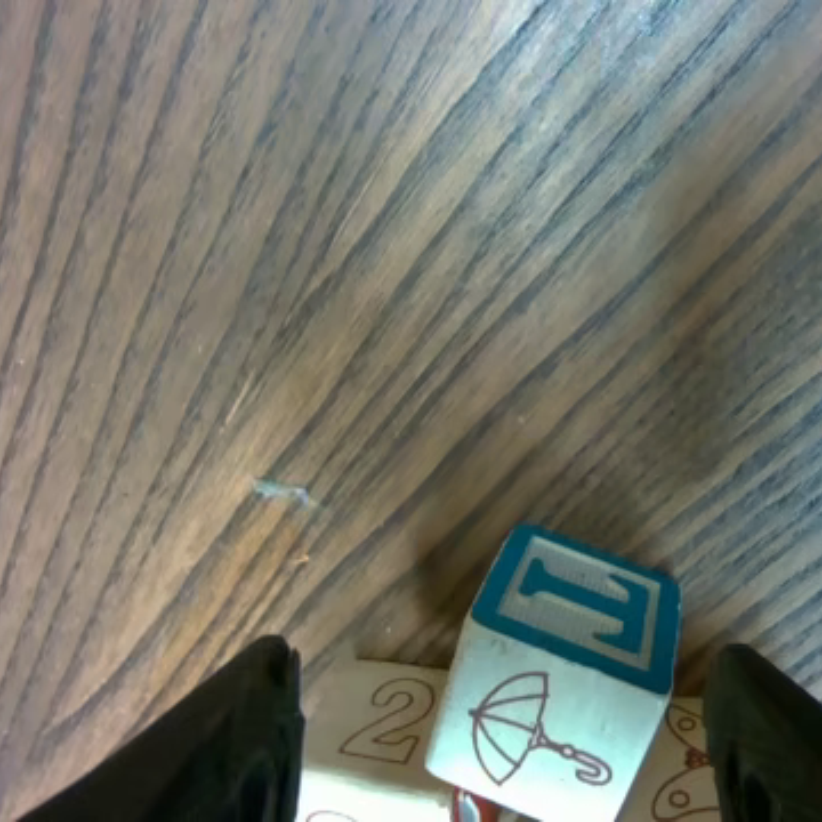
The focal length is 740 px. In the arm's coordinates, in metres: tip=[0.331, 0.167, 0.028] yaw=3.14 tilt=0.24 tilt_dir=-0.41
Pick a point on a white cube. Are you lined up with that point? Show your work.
White cube: pixel (555, 699)
Going straight down, the gripper lands at: (532, 642)
Offset right in the image ≈ 0.004 m
Offset up in the image ≈ -0.008 m
Image right, in the arm's axes = (cos(yaw), sin(yaw)) = (cos(3.14), sin(3.14)) = (-1.000, 0.002)
Image up, in the arm's axes = (-sin(yaw), cos(yaw)) = (-0.002, -1.000)
Move = offset right · image right + offset up · image up = 0.004 · (-1.000, 0.002) + (-0.008) · (-0.002, -1.000) = (-0.004, 0.008) m
Target = tip + move = (0.331, 0.167) + (-0.004, 0.008) = (0.327, 0.175) m
Distance to move = √((-0.004)² + 0.008²) = 0.009 m
Lined up (within 0.02 m)? 0.009 < 0.02, so yes
